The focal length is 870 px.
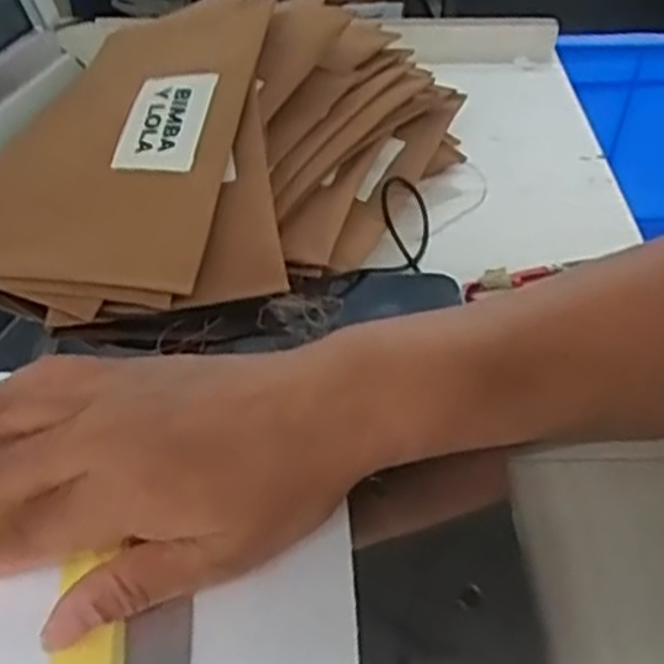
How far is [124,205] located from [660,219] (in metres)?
0.63

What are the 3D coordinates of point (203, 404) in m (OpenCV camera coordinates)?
(-0.044, 0.025, 0.299)

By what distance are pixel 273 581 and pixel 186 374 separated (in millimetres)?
81

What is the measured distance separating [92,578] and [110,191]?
0.20m

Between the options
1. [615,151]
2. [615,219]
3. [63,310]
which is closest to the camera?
[63,310]

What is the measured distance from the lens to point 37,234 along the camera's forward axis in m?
0.41

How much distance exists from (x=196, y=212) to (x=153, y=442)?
14.3 cm

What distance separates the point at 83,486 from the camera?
288 millimetres

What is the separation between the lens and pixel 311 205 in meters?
0.45

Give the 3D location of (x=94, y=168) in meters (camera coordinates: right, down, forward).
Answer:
(-0.116, -0.080, 0.422)

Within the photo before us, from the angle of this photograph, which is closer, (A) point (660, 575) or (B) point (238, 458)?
(B) point (238, 458)

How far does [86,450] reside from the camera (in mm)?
291

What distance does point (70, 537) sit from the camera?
292 mm

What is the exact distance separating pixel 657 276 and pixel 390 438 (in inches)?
5.35

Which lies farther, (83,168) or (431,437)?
(83,168)

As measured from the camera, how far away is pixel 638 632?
0.33 metres

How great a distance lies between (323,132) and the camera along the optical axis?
46.4cm

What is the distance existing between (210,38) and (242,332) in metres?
0.17

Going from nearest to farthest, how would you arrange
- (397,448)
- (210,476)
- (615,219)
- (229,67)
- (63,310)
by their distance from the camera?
(210,476) < (397,448) < (63,310) < (229,67) < (615,219)

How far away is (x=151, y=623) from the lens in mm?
299

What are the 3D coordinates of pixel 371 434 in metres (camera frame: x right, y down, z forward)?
(0.014, 0.037, 0.313)

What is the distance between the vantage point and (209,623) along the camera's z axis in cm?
30.2

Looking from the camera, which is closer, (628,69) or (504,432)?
(504,432)
